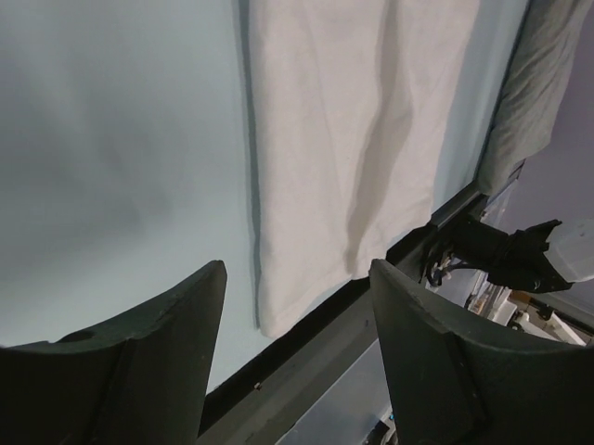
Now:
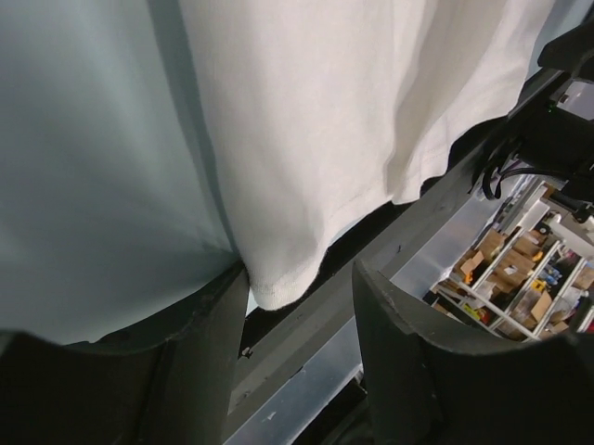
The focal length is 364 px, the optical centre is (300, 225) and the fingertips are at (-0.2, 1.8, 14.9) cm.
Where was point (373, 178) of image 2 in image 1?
[338, 262]
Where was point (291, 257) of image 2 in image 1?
[287, 300]
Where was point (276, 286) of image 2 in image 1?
[276, 318]
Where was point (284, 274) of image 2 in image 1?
[282, 311]
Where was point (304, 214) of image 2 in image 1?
[298, 277]
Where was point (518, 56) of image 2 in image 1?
[424, 192]
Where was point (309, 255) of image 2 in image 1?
[298, 301]
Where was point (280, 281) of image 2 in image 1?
[279, 315]
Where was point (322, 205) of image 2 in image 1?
[306, 273]
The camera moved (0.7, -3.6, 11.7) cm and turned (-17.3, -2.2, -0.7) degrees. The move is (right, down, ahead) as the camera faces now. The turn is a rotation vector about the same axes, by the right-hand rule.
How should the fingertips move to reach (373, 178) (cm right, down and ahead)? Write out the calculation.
Match in image 1: (338, 262)
Lens distortion: small
With the camera's turn undone = (338, 262) rotated by (17.3, 2.2, 0.7) degrees = (353, 151)
Disparity in y = 151 - 178 = -27 px
Pixels from centre = 151 - 225 = -74 px
Depth = (focal length · move down - pixels from centre · move ahead) / disparity = (364 · (-3.6) - (-74) · 11.7) / (-27) = (-1310.4 - (-865.8)) / (-27) = -444.6 / (-27) = 16.5 cm
Right of the camera = (x - centre x) · depth / focal length = (373 - 300) · 16.5 / 364 = 3.3 cm
Down from the camera = (y - centre y) · depth / focal length = (178 - 225) · 16.5 / 364 = -2.1 cm
From the fingertips = (right, down, depth) - fingertips = (3.3, -2.1, 16.5) - (-0.2, 1.8, 14.9) = (3.5, -3.9, 1.6) cm
Between the fingers? no
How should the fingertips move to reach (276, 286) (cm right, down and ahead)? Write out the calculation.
Match in image 1: (276, 318)
Lens distortion: small
With the camera's turn undone = (276, 318) rotated by (17.3, 2.2, 0.7) degrees = (290, 206)
Disparity in y = 206 - 286 = -80 px
Pixels from centre = 206 - 225 = -19 px
Depth = (focal length · move down - pixels from centre · move ahead) / disparity = (364 · (-3.6) - (-19) · 11.7) / (-80) = (-1310.4 - (-222.3)) / (-80) = -1088.1 / (-80) = 13.6 cm
Right of the camera = (x - centre x) · depth / focal length = (276 - 300) · 13.6 / 364 = -0.9 cm
Down from the camera = (y - centre y) · depth / focal length = (286 - 225) · 13.6 / 364 = 2.3 cm
From the fingertips = (right, down, depth) - fingertips = (-0.9, 2.3, 13.6) - (-0.2, 1.8, 14.9) = (-0.7, 0.5, -1.3) cm
Between the fingers? yes
